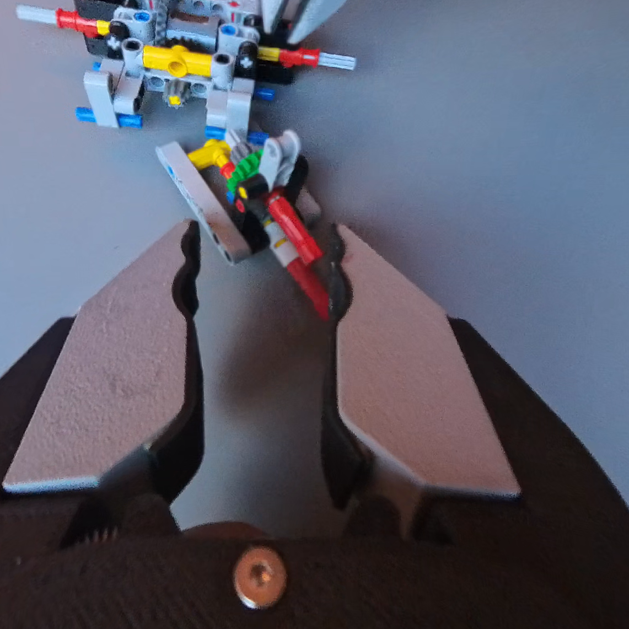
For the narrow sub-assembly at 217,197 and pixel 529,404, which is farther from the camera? It would be the narrow sub-assembly at 217,197.
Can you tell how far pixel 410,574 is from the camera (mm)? The camera is 55 millimeters from pixel 410,574.
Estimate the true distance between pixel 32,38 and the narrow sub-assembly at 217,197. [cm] Straight line: 10.9 centimeters.
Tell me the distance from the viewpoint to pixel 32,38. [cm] The camera is 16.4 centimeters from pixel 32,38.
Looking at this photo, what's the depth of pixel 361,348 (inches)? The camera is 3.5 inches from pixel 361,348.
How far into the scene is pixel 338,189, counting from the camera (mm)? Around 177 millimeters.
